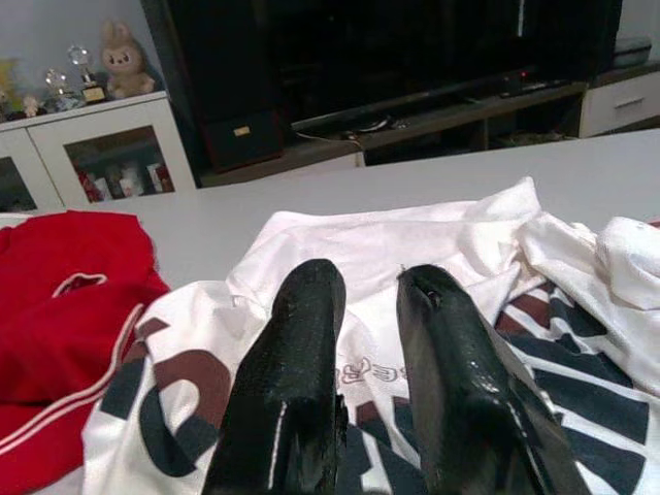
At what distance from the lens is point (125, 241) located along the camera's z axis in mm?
591

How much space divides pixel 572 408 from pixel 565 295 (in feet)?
0.30

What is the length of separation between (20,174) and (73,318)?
3.502 ft

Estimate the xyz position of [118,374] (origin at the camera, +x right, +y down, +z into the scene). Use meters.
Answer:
(-0.142, 0.084, 0.276)

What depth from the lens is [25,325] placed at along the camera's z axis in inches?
11.37

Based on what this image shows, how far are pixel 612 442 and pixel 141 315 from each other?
32.1 cm

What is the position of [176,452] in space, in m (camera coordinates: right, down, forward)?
(-0.090, 0.117, 0.241)

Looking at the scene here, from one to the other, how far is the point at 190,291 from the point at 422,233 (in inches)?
10.14

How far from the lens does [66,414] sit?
0.885ft

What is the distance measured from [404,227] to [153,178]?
3.506 feet

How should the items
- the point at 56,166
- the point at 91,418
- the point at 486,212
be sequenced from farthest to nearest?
the point at 56,166 → the point at 486,212 → the point at 91,418

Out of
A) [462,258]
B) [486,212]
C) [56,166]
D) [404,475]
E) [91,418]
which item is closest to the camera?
[404,475]

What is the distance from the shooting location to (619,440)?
0.705 ft

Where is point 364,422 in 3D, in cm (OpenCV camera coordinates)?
(1.8, 10.3, 24.7)

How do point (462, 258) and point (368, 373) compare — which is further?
point (462, 258)

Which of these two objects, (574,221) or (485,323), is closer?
(485,323)

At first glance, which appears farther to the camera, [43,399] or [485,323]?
[43,399]

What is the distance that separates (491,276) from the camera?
0.35 metres

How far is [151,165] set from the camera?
130.0 cm

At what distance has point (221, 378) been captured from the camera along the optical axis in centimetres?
27.8

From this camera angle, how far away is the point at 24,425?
0.896 feet

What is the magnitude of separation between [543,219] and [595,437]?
18.7 cm

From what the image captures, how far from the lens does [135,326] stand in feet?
1.05
